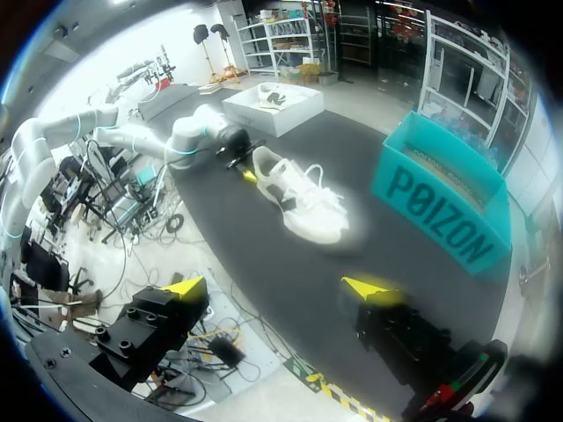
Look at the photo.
As the crow flies, the sneaker at pixel [299, 194] to the surface at [163, 246] is 1482 mm.
The sneaker at pixel [299, 194] sits 380 mm from the camera.
When the surface at [391, 104] and the surface at [288, 258] are compared by camera distance, the farther is the surface at [391, 104].
Of the surface at [350, 273] and the surface at [219, 308], the one with the larger depth is the surface at [219, 308].
Compared with the surface at [163, 246], the surface at [347, 81] is farther from the lens by 1454 mm.
The estimated depth of the surface at [219, 186] from the camera is 553 mm.
